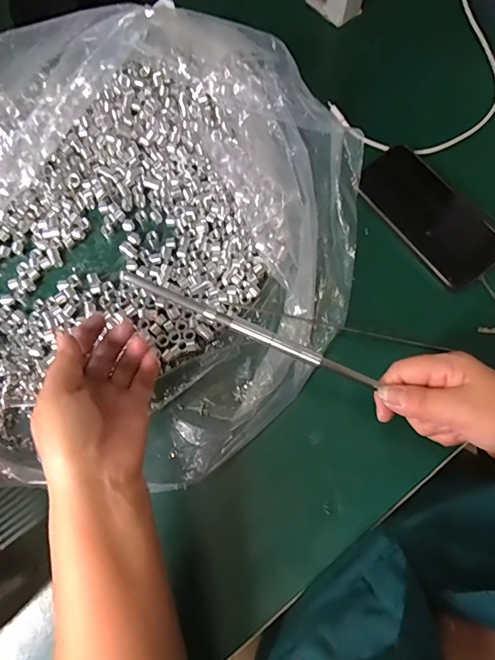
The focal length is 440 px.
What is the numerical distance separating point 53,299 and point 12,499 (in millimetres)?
188

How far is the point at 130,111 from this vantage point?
1.479ft

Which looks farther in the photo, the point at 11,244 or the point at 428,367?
the point at 11,244

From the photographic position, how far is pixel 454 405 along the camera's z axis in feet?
1.01

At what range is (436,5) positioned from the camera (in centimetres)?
51.6

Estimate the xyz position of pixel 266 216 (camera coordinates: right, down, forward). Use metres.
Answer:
(0.019, -0.113, 0.435)

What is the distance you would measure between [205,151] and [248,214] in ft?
0.27

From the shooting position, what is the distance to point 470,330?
427 millimetres

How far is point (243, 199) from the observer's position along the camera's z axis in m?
0.44

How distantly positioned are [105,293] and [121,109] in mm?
194

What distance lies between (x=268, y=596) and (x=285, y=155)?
1.303 ft

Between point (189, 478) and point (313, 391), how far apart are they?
0.14 m

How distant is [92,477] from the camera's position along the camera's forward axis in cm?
28.2

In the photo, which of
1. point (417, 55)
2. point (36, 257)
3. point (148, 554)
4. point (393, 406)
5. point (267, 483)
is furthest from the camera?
point (417, 55)

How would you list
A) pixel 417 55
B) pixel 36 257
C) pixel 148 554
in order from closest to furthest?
1. pixel 148 554
2. pixel 36 257
3. pixel 417 55

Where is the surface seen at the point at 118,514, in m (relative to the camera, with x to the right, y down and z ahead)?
(-0.084, 0.120, 0.283)

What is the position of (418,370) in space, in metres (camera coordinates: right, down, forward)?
(0.131, 0.031, 0.334)

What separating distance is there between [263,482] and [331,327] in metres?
0.15

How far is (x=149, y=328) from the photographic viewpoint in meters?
0.41

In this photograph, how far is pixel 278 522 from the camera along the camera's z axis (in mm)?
375

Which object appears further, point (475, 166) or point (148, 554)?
point (475, 166)

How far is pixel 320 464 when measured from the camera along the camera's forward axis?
38.8cm
